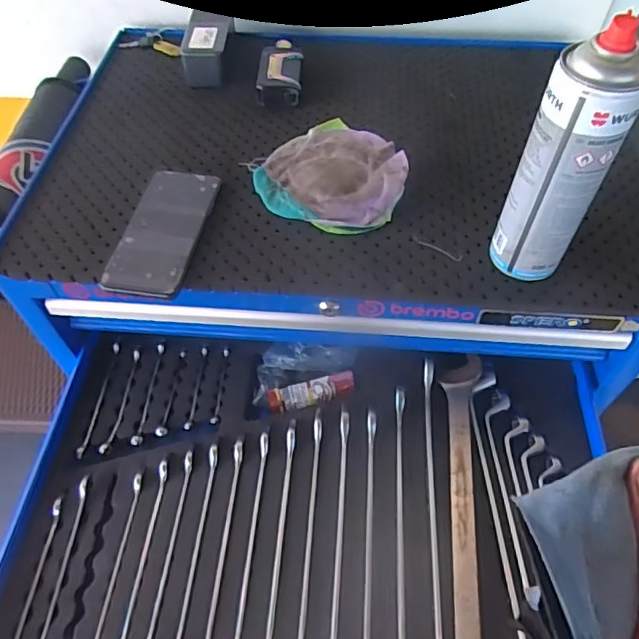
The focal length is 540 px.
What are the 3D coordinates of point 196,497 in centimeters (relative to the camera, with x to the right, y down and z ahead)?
(-12.5, 18.1, 54.7)

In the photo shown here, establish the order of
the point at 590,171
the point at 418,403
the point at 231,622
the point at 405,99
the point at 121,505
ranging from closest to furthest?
the point at 590,171 → the point at 231,622 → the point at 121,505 → the point at 418,403 → the point at 405,99

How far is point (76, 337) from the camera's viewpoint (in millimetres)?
622

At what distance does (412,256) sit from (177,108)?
36.6 centimetres

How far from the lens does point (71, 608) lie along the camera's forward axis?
1.627 ft

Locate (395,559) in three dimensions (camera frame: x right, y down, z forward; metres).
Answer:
(0.072, 0.227, 0.508)

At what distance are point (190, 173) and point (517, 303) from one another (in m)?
0.362

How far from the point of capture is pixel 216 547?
522 millimetres

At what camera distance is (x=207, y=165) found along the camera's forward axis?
1.985 ft

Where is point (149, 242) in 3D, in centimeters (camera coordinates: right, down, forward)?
(-16.5, -7.5, 52.0)

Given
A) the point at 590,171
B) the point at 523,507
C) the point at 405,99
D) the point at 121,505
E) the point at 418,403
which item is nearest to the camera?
the point at 523,507

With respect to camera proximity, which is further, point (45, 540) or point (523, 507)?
point (45, 540)

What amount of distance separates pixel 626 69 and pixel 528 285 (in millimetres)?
199

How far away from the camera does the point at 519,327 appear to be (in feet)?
1.695

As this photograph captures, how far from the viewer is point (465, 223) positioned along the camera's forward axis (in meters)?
0.552

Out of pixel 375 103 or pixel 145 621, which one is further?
pixel 375 103

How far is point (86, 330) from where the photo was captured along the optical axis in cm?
63.2

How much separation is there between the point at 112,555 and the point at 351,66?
624mm

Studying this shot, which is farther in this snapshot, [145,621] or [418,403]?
[418,403]

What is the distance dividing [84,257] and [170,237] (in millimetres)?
88

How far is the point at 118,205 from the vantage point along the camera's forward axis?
22.30 inches

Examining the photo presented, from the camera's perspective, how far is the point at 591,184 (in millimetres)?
418
